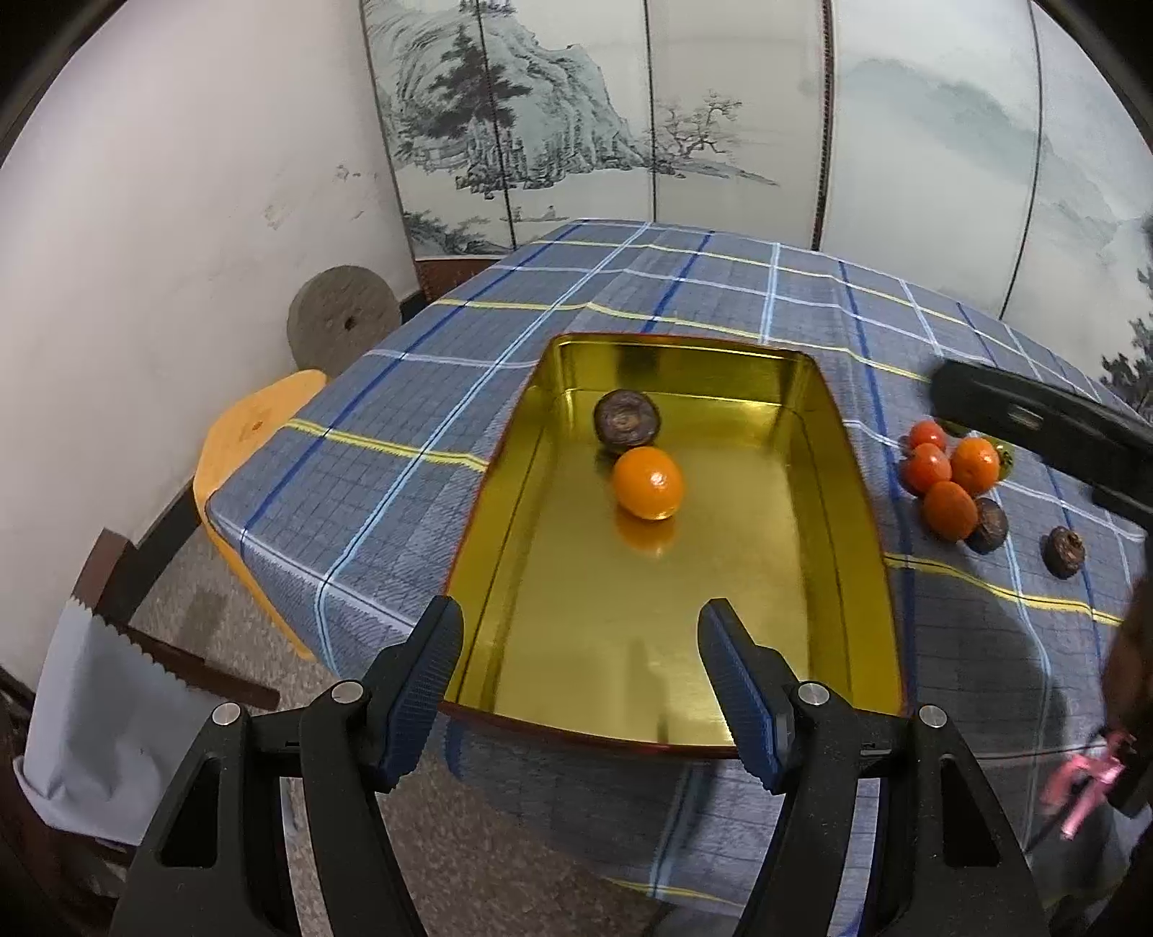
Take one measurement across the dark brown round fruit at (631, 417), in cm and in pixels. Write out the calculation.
Actual size ≈ 4.0 cm
Endpoints: (595, 432), (657, 407)
Apparent size = √((657 - 595)² + (432 - 407)²) = 67 px
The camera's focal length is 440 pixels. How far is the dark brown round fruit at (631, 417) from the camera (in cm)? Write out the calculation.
Depth = focal length × actual size / apparent size = 440 × 4.0 / 67 = 26.3 cm
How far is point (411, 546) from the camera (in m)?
0.232
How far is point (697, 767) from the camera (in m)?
0.148
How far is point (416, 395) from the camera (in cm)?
33.1
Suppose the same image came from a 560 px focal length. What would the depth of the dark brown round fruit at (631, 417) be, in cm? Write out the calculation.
Depth = focal length × actual size / apparent size = 560 × 4.0 / 67 = 33.4 cm
